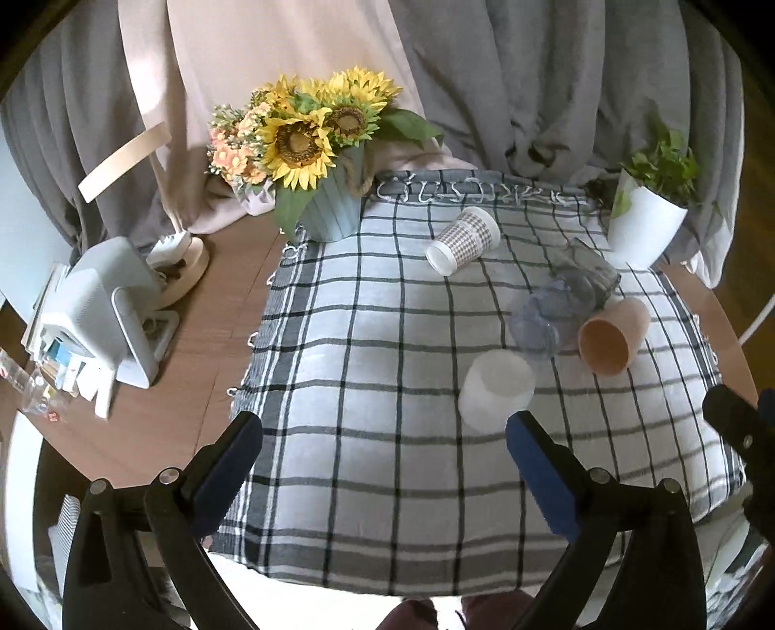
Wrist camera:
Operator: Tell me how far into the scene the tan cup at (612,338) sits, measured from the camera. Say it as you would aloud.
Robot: Twenty-nine centimetres
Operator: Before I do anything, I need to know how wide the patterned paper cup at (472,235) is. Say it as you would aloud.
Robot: Six centimetres
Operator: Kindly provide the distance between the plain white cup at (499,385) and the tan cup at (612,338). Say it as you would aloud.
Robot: Nineteen centimetres
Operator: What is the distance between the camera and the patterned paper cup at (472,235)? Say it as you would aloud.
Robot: Thirty-seven centimetres
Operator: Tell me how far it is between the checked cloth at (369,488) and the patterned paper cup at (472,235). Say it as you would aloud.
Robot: Thirty-three centimetres
